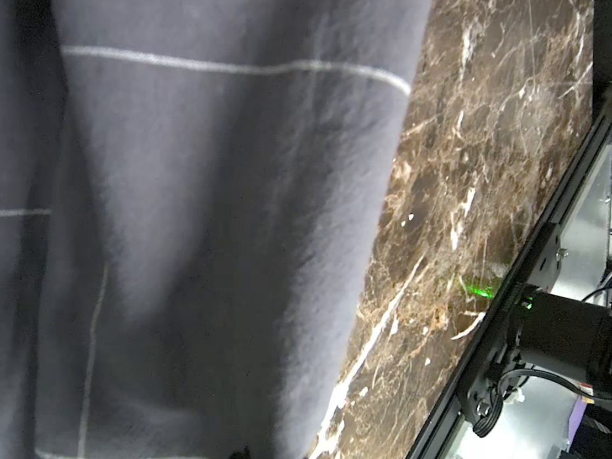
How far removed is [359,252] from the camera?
3.30 inches

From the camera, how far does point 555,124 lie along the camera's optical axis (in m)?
0.378

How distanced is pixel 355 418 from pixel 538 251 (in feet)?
0.854

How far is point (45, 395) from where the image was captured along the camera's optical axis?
98mm

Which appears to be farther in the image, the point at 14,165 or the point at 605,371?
the point at 605,371

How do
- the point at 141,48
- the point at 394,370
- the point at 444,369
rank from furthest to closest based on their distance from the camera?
the point at 444,369 → the point at 394,370 → the point at 141,48

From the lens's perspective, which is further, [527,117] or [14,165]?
[527,117]

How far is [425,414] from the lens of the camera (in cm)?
28.4

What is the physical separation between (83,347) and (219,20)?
0.085 m

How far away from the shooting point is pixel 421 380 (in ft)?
0.891

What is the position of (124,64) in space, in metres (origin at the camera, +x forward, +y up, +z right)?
(0.073, 0.030, -0.036)

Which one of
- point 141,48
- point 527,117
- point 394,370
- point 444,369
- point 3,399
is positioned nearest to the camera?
point 141,48

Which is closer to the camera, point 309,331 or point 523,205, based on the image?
point 309,331

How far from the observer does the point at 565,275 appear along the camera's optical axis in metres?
0.476

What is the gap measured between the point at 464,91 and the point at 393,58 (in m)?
0.200

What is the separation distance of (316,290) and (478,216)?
9.82 inches

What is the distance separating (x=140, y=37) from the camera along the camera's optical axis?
72 millimetres

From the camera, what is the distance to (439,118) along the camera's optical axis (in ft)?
0.770

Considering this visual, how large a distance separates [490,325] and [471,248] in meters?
0.087

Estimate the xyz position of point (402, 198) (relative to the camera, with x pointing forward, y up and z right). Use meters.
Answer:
(0.219, 0.016, 0.054)

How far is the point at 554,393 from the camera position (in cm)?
56.8

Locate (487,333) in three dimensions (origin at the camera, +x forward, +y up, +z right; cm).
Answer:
(33.5, -8.8, 15.9)

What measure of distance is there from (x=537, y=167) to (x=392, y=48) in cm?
34.8
